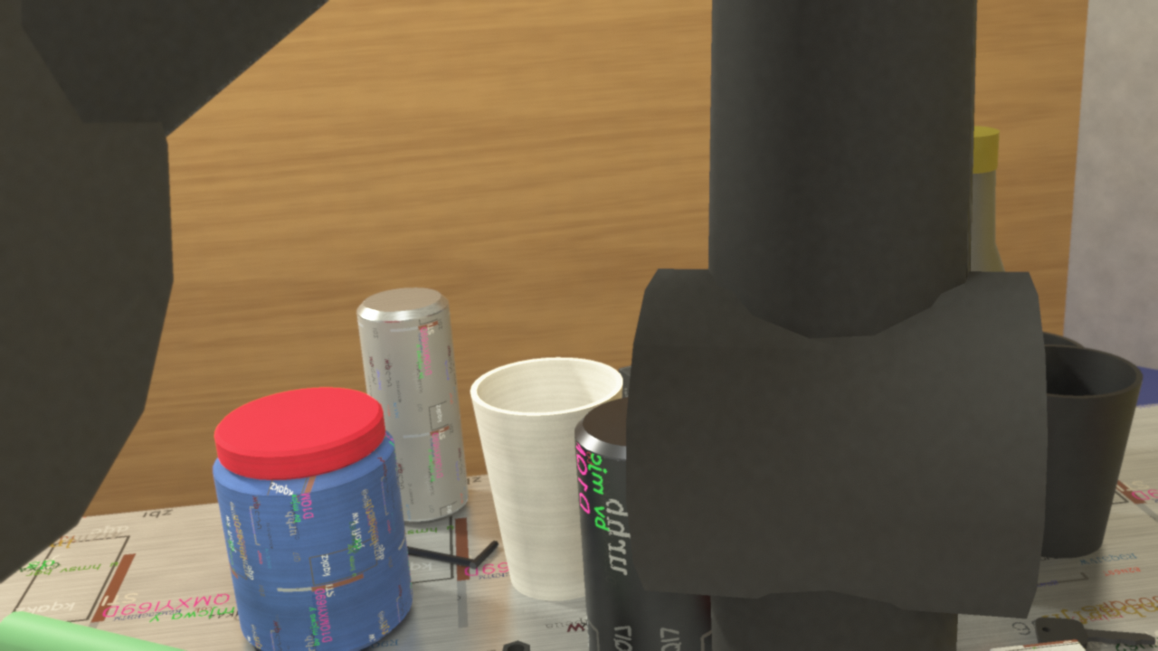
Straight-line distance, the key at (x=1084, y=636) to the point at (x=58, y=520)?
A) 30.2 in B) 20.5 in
B
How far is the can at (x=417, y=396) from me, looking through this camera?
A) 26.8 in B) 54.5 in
A
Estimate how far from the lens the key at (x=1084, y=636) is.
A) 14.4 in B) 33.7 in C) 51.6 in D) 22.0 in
D
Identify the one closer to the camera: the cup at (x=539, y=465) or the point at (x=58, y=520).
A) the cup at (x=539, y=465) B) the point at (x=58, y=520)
B
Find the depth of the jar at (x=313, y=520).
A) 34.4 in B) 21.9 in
B
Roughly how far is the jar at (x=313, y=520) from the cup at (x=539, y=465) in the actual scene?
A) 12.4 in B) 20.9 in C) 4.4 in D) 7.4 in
C
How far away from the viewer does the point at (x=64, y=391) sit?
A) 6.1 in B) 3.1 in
A
